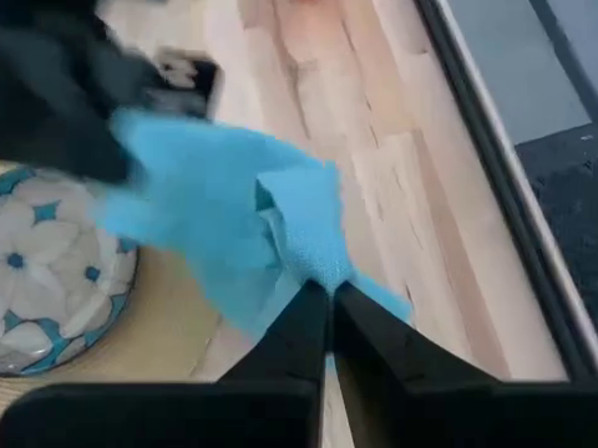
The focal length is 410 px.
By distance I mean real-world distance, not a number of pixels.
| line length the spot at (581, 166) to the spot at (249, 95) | 59 cm |
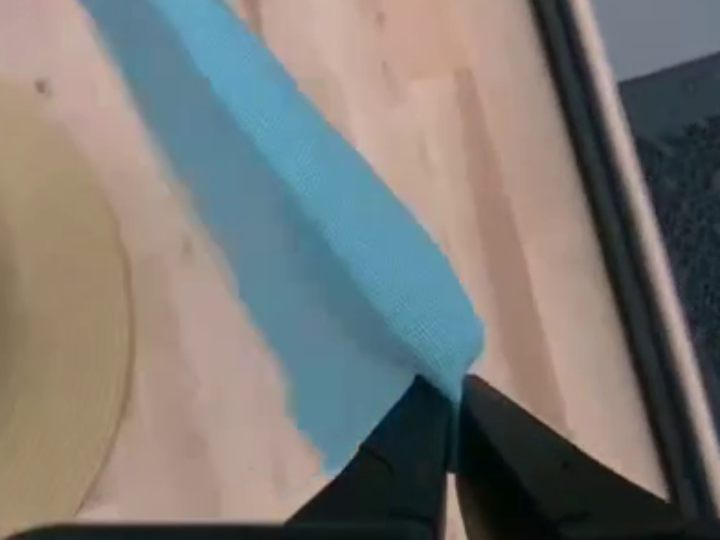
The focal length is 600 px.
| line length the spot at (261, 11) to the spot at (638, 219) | 28 cm |
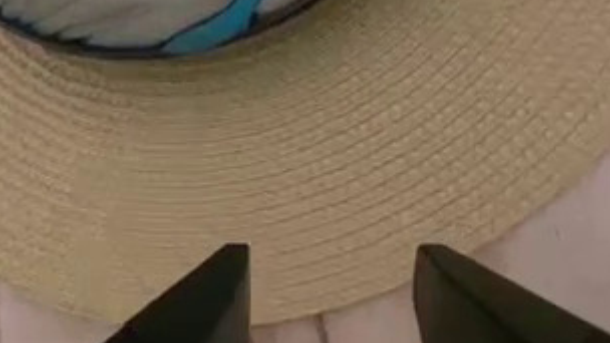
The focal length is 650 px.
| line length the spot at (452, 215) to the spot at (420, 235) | 1 cm |
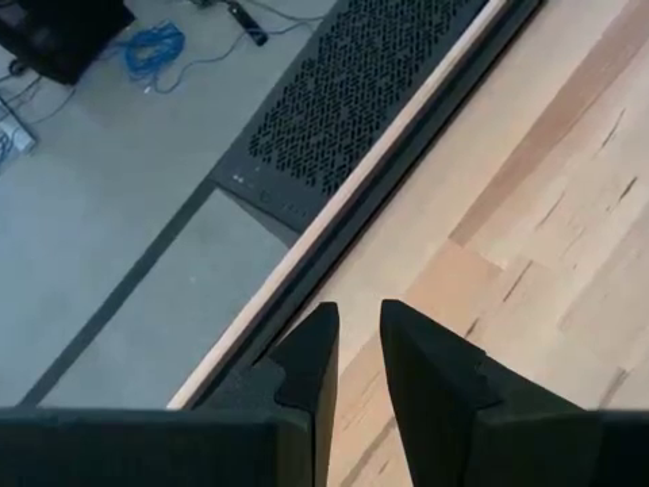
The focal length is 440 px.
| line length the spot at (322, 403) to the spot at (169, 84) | 197 cm |
